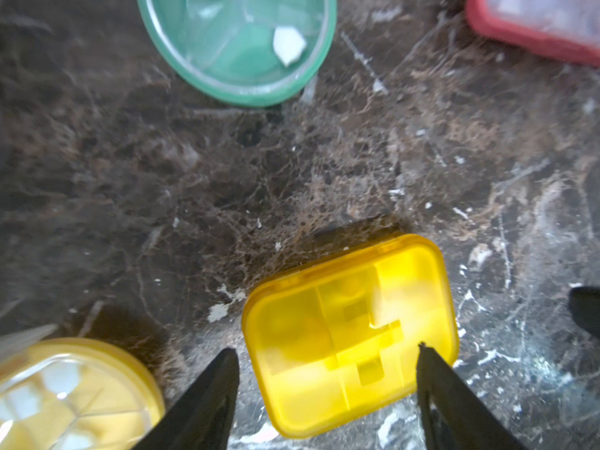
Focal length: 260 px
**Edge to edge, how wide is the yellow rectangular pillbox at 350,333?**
9.6 centimetres.

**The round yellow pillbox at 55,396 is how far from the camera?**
11.1 centimetres.

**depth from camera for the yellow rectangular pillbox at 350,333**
12.1 centimetres.

